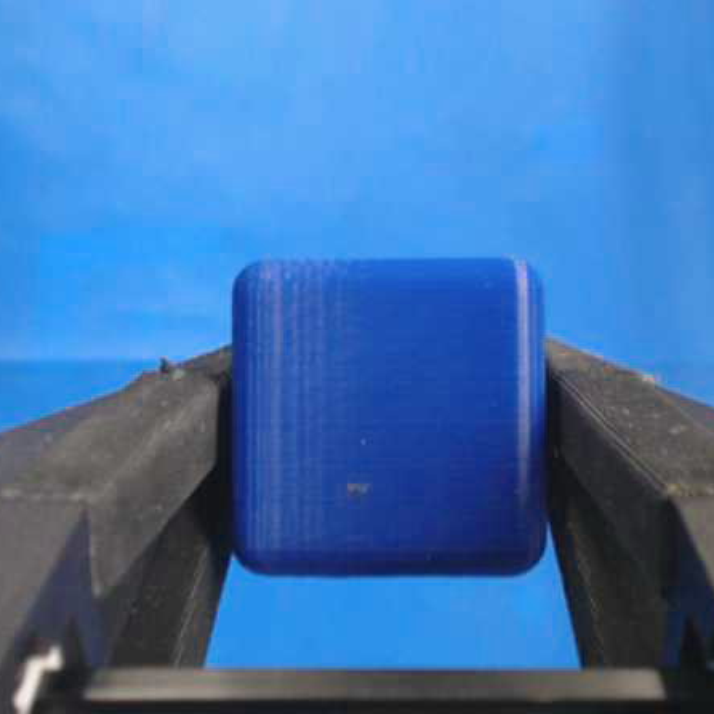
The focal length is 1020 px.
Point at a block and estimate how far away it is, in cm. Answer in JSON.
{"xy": [389, 377], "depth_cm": 13.7}
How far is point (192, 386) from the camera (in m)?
0.132
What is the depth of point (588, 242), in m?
0.405
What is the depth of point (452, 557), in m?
0.133
